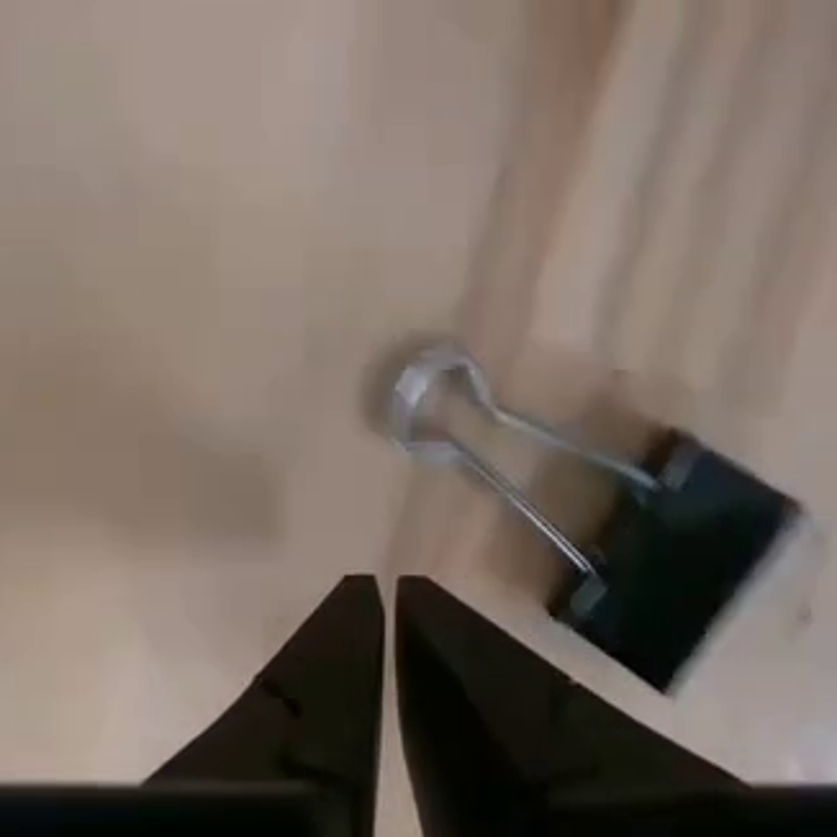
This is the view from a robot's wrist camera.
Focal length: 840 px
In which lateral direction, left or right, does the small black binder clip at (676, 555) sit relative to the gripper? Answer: right
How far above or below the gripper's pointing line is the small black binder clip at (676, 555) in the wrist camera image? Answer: 0.3 cm up
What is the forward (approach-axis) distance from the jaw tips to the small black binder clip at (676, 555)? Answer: 0.8 cm
